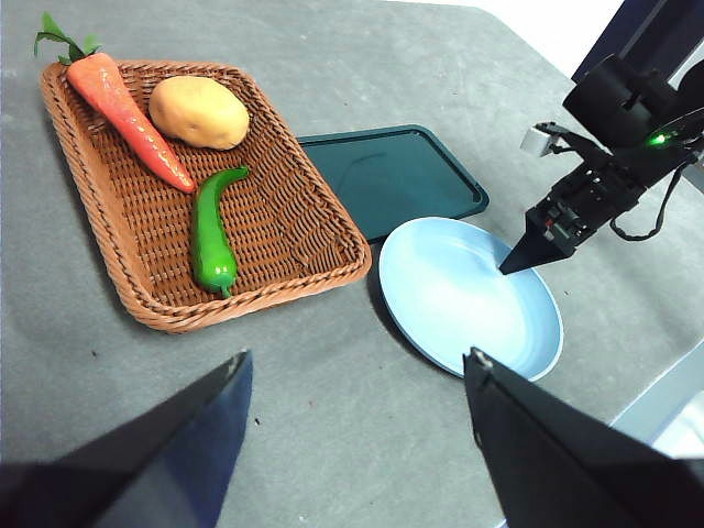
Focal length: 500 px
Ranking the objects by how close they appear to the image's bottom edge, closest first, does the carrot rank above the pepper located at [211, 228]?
No.
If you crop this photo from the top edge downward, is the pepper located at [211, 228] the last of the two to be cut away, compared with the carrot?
Yes.
